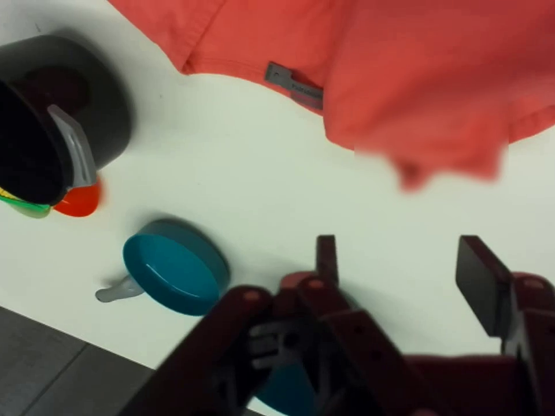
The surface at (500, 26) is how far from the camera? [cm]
22
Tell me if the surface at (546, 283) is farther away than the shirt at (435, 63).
no
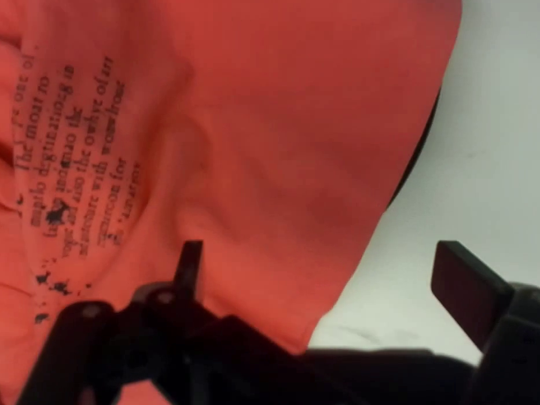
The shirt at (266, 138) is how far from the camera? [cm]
23
